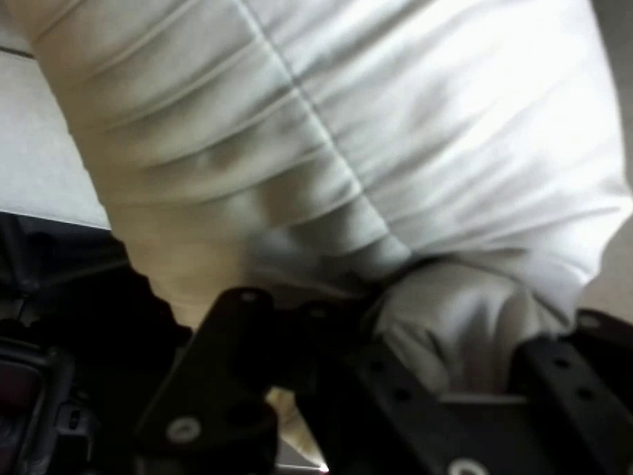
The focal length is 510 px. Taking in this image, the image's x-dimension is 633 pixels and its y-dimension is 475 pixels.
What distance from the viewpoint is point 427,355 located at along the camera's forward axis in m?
0.10

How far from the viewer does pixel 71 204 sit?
0.54 m

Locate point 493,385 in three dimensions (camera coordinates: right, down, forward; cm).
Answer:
(3.9, 3.3, 11.2)

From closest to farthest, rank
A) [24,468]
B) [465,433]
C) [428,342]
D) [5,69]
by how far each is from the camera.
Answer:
1. [465,433]
2. [428,342]
3. [5,69]
4. [24,468]

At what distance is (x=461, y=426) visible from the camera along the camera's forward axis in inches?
3.05

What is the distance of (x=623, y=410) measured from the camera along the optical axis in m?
0.08

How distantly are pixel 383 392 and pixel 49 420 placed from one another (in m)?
1.24

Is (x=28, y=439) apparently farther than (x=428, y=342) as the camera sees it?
Yes

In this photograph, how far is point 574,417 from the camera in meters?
0.08

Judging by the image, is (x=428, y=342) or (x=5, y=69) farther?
(x=5, y=69)

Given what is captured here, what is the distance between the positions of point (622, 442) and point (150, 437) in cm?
7.2

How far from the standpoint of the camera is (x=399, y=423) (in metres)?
0.08

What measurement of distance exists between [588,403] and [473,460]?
28 millimetres

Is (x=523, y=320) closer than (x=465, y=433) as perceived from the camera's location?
No

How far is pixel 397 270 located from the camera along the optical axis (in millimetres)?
134

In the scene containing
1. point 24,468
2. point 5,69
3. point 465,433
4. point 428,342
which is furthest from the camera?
point 24,468

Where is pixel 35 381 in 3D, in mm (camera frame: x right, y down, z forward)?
(-610, 312, 1124)

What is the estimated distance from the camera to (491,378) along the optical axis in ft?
0.37

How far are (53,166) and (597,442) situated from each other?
51.0 cm

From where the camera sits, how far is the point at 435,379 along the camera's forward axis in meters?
0.10

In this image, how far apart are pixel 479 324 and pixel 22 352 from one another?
124.9cm

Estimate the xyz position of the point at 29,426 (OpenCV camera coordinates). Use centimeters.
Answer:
(-60.4, 39.8, 109.0)
